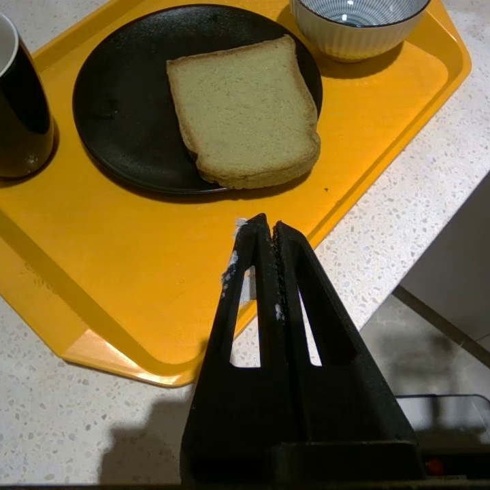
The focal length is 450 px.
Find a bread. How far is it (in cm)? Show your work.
Position in the image: (246, 111)
Edge pixels: (180, 132), (314, 102)
Apparent size = sqrt((314 - 180)**2 + (132 - 102)**2) = 137 px
True size ~ 10.5 cm
Distance = focal length * true size / apparent size = 450 * 10.5 / 137 = 34.5 cm
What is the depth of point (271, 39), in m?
0.392
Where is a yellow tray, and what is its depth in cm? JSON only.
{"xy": [120, 272], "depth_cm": 31.8}
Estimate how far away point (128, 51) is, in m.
0.391
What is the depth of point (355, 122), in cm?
37.5
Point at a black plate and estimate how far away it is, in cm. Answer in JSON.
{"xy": [113, 116], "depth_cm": 36.5}
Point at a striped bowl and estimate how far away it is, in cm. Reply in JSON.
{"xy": [358, 28], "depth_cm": 33.8}
